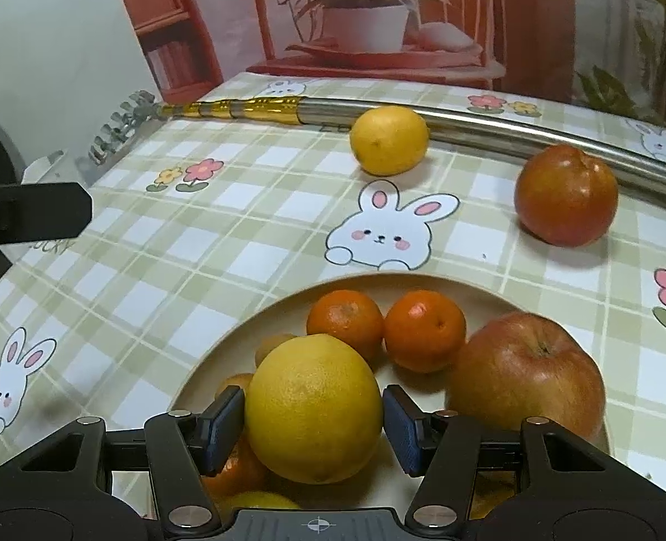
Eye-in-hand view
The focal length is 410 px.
Operator: Work out how far point (16, 338) is from the camera's viewpoint. I need it in cm. Number only.
Robot: 28.3
Operator: I'd like the distance from the camera to point (476, 325). I need it in cm. Number only.
Robot: 20.0
Operator: Point (496, 330) or point (373, 347), farther from camera?
Robot: point (373, 347)
Operator: Compare the depth of point (17, 269) and point (491, 48). Which is farther?
Robot: point (491, 48)
Operator: Let me know the depth of point (461, 105). I need it in cm. Number only.
Robot: 40.7
Operator: What's the distance between point (373, 347) and point (461, 105)? I need it in cm. Number only.
Robot: 32.3
